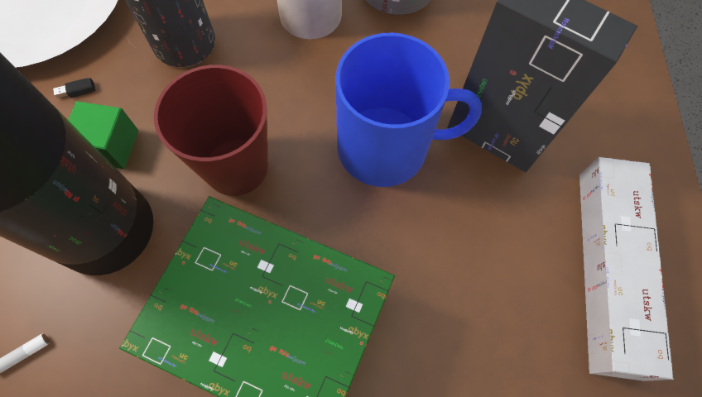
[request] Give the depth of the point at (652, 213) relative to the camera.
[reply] 421 mm
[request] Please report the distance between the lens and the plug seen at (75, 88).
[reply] 492 mm
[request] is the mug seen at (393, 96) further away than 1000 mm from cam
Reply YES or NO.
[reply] NO
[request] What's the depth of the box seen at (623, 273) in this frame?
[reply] 401 mm
